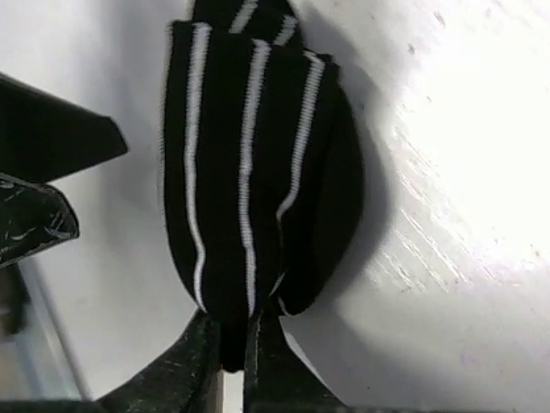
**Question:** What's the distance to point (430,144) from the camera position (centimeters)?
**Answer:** 11 cm

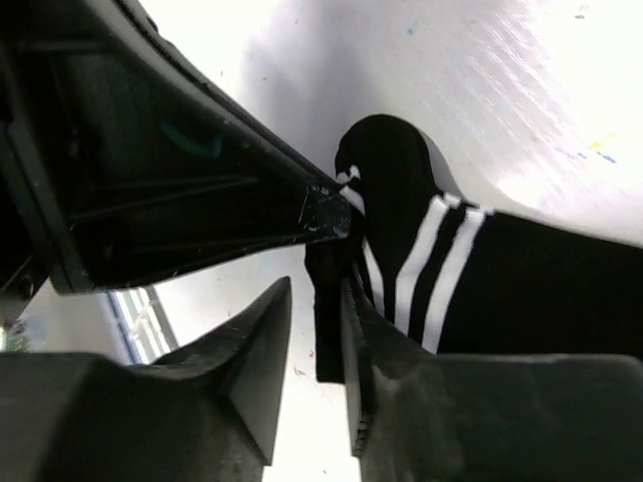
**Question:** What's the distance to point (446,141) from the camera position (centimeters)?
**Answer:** 12 cm

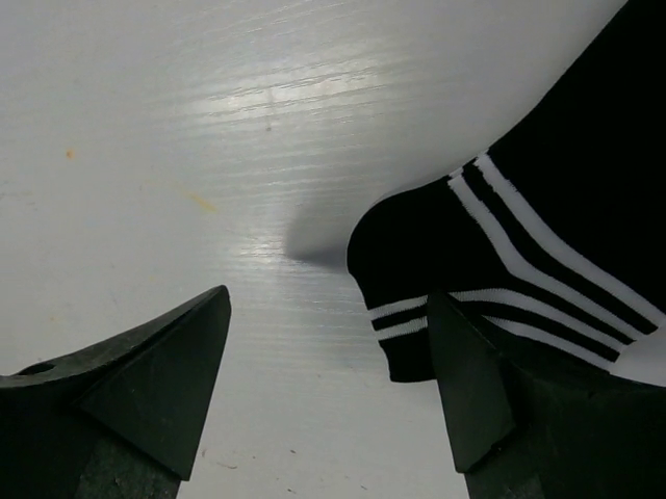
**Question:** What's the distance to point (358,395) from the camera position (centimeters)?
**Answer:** 18 cm

